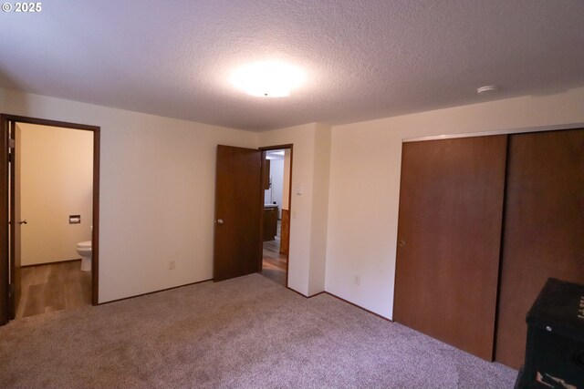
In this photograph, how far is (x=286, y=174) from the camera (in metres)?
6.12

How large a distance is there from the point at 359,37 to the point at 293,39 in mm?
345

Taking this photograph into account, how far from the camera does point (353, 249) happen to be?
3.43 meters

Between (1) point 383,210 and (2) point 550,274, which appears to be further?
(1) point 383,210

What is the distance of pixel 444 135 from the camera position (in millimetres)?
2633

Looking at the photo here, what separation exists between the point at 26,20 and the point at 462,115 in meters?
3.12

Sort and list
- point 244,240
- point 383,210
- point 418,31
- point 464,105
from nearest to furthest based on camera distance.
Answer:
point 418,31 → point 464,105 → point 383,210 → point 244,240

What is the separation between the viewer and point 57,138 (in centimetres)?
439

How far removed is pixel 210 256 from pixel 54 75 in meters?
2.75

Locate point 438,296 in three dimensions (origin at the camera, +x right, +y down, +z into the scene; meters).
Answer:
(1.43, 1.00, 2.69)

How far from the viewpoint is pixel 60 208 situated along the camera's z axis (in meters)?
4.53

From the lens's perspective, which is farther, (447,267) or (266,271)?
(266,271)

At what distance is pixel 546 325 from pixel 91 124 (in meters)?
3.85

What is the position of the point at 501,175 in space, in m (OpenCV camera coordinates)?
(1.76, -0.16, 2.32)

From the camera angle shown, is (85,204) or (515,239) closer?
(515,239)

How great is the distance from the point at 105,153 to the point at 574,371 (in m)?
3.86

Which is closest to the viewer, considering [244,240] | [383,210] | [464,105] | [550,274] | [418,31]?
[418,31]

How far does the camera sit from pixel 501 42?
1425 millimetres

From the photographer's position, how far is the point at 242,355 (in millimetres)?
2312

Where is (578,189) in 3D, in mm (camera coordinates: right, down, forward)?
(2089, -33, 2018)

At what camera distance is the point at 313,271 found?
3.61 m

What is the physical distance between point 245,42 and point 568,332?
1.82m

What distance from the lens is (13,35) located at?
4.97 feet
